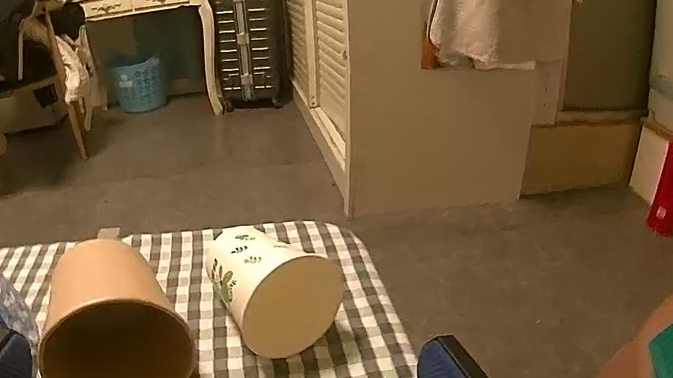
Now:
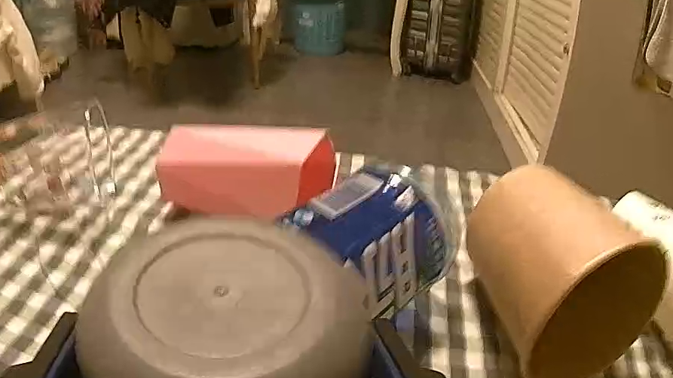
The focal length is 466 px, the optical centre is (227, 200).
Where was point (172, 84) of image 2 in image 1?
[15, 170]
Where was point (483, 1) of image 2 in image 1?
[291, 21]
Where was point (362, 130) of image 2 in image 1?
[189, 178]
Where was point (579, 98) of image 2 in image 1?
[368, 97]
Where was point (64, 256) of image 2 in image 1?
out of view
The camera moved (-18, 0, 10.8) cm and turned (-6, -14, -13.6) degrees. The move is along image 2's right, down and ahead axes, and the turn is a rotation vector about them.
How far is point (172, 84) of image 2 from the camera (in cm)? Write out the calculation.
In image 1: (15, 170)
Lens distortion: too large to triangulate
Depth by eye ≈ 200.1 cm
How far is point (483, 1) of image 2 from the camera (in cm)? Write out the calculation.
In image 1: (291, 21)
Lens distortion: too large to triangulate
Depth by eye ≈ 187.5 cm
